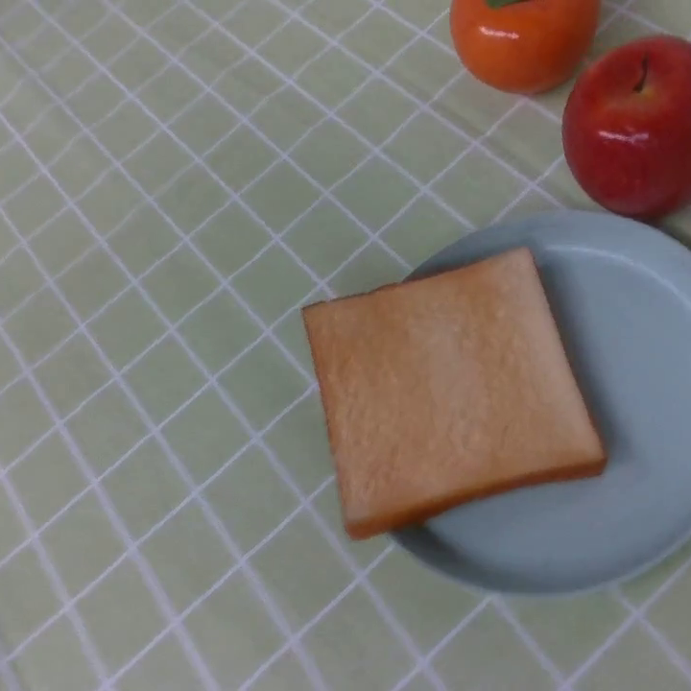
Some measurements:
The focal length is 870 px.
Query: check: width of the plated slice < 2 inches?
Result: No
Query: Camera-to-plated slice range in inches? Number only.
Result: 16.2
